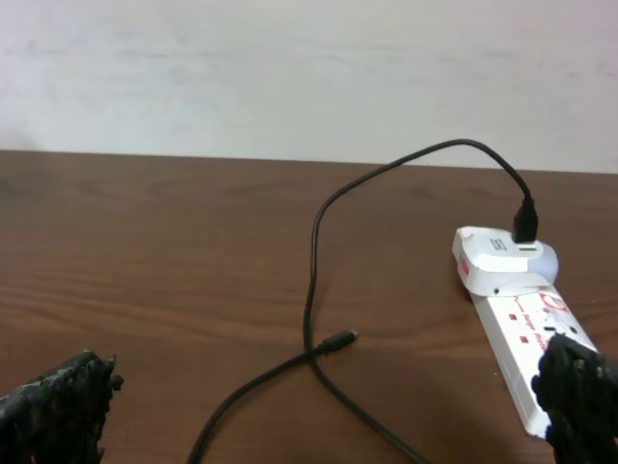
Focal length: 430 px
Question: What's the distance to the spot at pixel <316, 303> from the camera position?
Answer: I'd estimate 35.9 cm.

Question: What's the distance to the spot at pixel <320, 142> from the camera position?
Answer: I'd estimate 59.2 cm.

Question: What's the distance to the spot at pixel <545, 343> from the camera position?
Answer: I'd estimate 29.1 cm.

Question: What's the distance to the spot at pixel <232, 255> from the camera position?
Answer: I'd estimate 41.4 cm.

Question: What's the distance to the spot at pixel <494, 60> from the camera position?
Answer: I'd estimate 52.6 cm.

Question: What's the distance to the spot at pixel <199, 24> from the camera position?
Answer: I'd estimate 52.6 cm.

